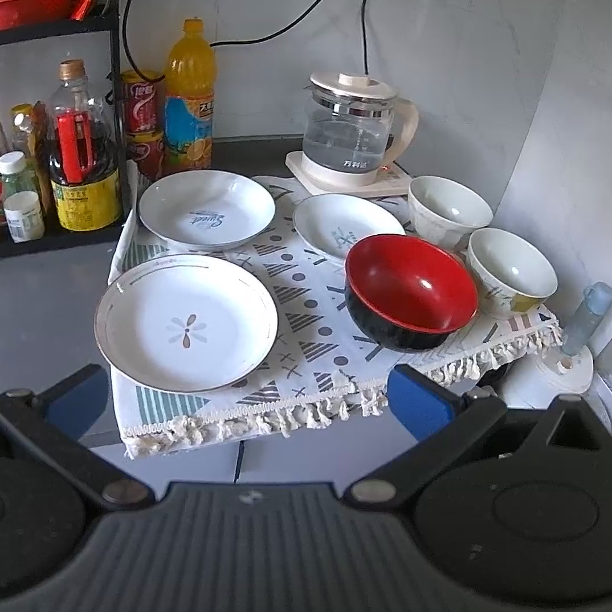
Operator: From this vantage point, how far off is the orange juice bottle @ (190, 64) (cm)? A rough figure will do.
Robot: 61 centimeters.
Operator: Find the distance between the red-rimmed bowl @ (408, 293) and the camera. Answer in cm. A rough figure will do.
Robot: Its depth is about 54 centimeters.
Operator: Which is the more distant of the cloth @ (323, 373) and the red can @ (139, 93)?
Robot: That would be the red can.
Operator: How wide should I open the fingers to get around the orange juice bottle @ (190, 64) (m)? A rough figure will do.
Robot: Approximately 0.08 meters.
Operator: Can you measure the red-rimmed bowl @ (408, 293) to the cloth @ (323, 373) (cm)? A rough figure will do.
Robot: 17 centimeters or so.
